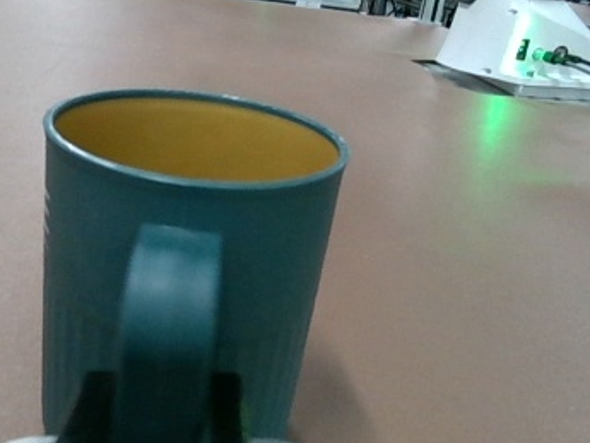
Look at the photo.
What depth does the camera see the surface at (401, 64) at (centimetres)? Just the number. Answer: 94.3
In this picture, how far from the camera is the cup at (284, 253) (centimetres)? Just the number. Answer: 15.8
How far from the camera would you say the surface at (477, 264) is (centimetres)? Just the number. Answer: 35.9
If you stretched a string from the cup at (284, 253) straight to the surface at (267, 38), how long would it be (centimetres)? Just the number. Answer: 86.3
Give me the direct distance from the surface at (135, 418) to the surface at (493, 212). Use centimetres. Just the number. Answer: 34.8
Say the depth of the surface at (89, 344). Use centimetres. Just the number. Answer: 15.8
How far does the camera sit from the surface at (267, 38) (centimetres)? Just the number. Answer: 97.3
